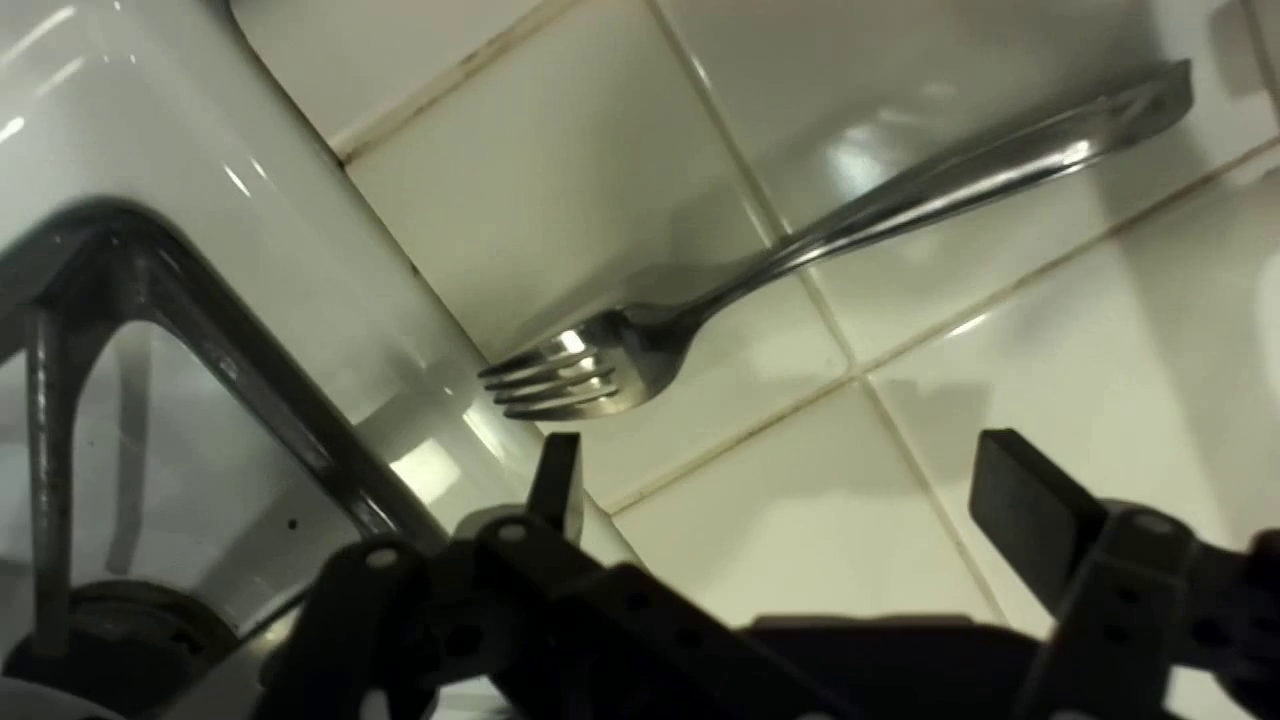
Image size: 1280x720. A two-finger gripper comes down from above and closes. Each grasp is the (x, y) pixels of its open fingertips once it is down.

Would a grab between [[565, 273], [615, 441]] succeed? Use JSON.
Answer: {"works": true}

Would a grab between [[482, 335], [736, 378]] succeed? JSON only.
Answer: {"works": false, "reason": "slips"}

